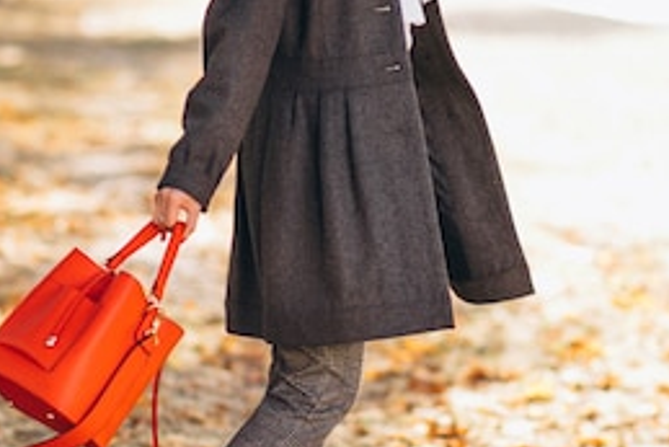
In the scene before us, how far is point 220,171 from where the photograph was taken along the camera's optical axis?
432 cm

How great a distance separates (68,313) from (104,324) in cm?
7

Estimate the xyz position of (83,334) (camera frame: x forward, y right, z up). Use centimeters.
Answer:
(435, -47, -21)

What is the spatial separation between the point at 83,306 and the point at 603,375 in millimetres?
5125

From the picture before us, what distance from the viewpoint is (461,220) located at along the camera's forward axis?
4.58 meters

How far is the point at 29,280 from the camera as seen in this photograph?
35.8 ft

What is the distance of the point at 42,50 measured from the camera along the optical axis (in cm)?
2889

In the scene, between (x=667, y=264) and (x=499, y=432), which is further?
(x=667, y=264)

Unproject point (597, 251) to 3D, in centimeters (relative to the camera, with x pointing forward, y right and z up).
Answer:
(1280, 146, -16)

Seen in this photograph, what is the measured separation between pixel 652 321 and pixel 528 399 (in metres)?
1.85

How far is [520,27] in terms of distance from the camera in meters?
36.6

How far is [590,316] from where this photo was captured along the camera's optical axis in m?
10.7

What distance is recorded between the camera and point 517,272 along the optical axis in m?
4.62

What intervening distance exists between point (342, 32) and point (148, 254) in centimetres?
786

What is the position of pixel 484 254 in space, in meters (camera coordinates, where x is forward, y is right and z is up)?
(4.58, 0.30, -0.06)

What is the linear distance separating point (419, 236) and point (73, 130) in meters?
14.5

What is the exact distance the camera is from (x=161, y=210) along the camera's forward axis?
4243 millimetres

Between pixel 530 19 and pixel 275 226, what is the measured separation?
3474 centimetres

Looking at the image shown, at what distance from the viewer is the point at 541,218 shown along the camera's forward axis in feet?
46.9
